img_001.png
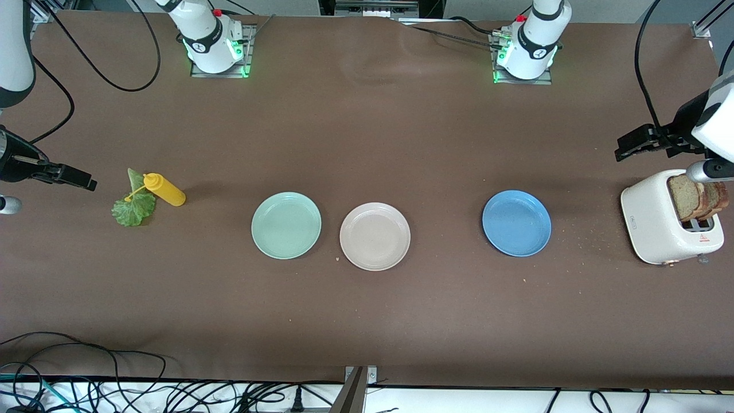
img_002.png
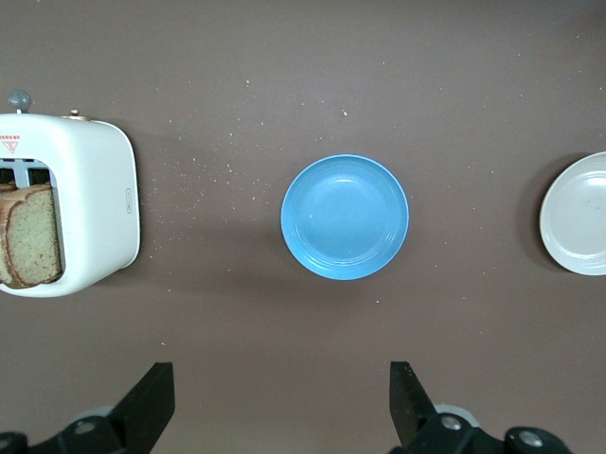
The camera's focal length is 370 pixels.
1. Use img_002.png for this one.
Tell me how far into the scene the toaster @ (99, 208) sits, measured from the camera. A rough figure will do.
~47 centimeters
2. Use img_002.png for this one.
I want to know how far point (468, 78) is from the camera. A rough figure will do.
~55 centimeters
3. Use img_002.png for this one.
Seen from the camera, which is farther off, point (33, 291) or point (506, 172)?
point (506, 172)
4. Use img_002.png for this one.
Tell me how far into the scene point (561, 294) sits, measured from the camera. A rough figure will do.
~62 centimeters
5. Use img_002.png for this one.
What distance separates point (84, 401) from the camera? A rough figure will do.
~66 centimeters
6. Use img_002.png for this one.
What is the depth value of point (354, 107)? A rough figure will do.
~56 centimeters
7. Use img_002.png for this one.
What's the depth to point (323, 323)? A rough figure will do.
~63 centimeters
